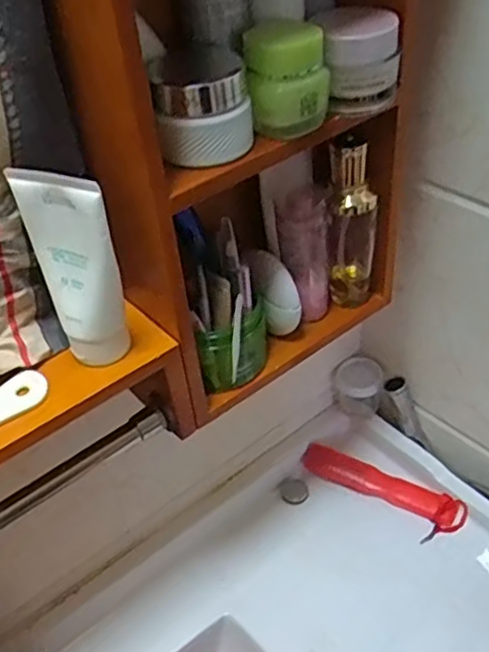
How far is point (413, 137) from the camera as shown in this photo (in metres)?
0.650

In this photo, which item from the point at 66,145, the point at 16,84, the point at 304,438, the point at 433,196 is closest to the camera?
the point at 16,84

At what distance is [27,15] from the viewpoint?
0.380m

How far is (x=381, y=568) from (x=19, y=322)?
52.1cm

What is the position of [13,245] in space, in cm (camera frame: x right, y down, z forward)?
(-15.3, -5.3, 45.3)

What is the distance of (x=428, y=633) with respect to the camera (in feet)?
2.327

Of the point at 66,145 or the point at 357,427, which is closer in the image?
the point at 66,145

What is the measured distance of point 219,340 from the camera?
0.549m

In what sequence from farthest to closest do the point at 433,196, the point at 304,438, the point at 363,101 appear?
the point at 304,438, the point at 433,196, the point at 363,101

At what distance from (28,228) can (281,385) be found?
1.576 feet

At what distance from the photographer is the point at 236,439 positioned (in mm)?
834

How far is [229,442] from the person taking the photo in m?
0.829

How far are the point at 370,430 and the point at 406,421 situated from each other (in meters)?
0.056

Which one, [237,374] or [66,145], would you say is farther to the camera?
[237,374]

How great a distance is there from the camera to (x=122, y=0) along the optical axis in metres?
0.350

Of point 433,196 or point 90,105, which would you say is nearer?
point 90,105

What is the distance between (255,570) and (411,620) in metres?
0.186

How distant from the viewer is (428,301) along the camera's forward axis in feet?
2.419

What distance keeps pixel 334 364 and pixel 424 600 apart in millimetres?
312

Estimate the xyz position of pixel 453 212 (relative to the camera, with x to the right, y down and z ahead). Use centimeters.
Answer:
(20.4, -11.0, 65.2)

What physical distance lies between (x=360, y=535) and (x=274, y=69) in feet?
1.850

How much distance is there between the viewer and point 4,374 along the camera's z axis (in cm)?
46.6

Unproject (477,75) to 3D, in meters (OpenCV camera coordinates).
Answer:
(0.198, -0.212, 0.577)
